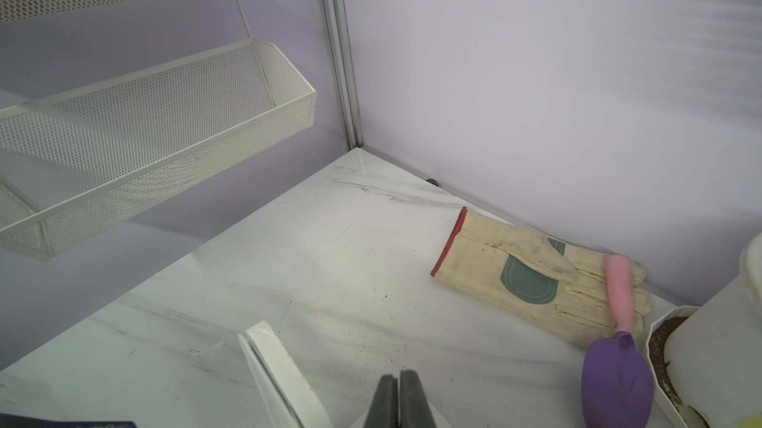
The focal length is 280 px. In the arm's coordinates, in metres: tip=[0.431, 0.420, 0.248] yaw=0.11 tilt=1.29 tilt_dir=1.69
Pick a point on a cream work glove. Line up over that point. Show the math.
Cream work glove: at (541, 276)
Where the gripper would land: below the image
Offset right in the image ≈ 0.181 m
Offset up in the image ≈ 0.197 m
Image right, in the arm's axes = (cos(yaw), sin(yaw)) = (cos(0.11), sin(0.11)) = (0.994, 0.110)
Image up, in the arm's axes = (-sin(yaw), cos(yaw)) = (-0.110, 0.994)
Move = offset right × image right + offset up × image up = 0.181 × (0.994, 0.110) + 0.197 × (-0.110, 0.994) = (0.158, 0.216) m
New position = tip + move = (0.431, 0.420) + (0.158, 0.216) = (0.589, 0.636) m
Distance to move = √(0.158² + 0.216²) = 0.268 m
Lined up before the move (within 0.02 m)? 0.268 ≥ 0.02, so no
